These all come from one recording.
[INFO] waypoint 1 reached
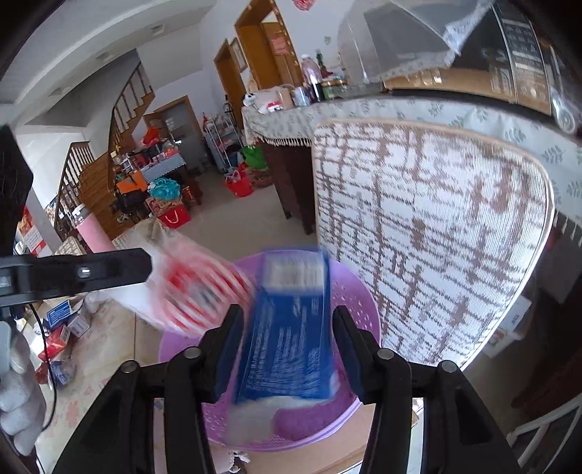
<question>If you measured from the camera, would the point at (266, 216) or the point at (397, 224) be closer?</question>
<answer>The point at (397, 224).</answer>
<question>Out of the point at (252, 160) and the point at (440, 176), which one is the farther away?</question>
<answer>The point at (252, 160).</answer>
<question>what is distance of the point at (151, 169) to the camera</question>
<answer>Approx. 2.43 meters.</answer>
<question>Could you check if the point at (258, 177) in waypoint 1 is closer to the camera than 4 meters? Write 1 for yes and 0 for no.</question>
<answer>1</answer>
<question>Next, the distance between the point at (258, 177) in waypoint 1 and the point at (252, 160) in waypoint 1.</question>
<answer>Approx. 0.28 meters.</answer>
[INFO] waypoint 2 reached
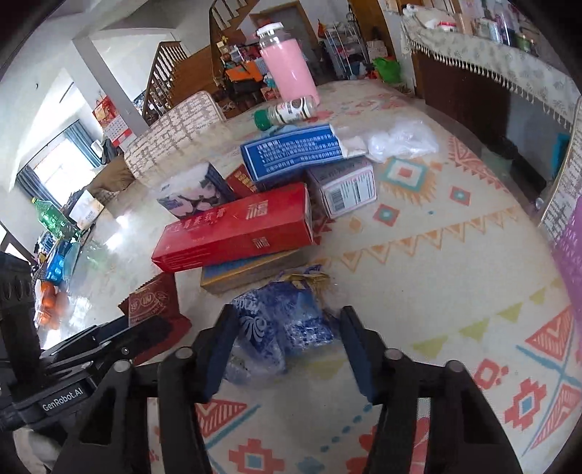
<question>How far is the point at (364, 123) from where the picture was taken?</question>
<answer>Approx. 0.26 meters.</answer>
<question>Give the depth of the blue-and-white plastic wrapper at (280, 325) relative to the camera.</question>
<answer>Approx. 0.10 meters.</answer>
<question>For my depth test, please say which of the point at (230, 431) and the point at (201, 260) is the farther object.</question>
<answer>The point at (201, 260).</answer>
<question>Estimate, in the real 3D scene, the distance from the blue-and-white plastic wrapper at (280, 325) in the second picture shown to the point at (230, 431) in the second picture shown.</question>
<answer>Approx. 0.09 meters.</answer>
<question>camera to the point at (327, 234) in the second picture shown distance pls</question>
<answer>Approx. 0.17 meters.</answer>
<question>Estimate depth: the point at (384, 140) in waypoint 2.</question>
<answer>Approx. 0.18 meters.</answer>
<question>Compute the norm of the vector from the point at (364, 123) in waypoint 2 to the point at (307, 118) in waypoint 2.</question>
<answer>Approx. 0.10 meters.</answer>
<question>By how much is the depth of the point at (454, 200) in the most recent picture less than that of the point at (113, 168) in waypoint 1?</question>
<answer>2.07 meters.</answer>
